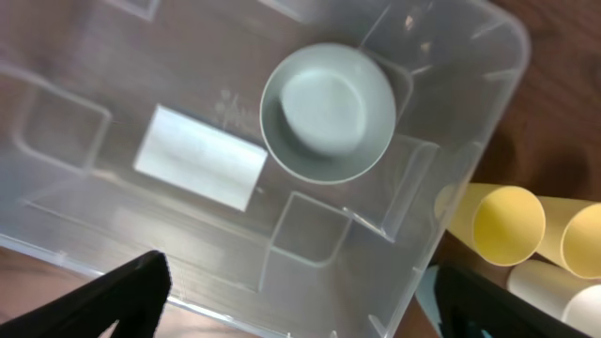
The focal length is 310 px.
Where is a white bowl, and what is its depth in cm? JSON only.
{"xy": [329, 115], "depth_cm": 32.9}
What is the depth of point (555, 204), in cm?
31.7
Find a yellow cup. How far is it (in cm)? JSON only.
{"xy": [498, 223], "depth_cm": 31.2}
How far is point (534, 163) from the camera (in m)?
0.373
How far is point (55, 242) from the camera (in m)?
0.204
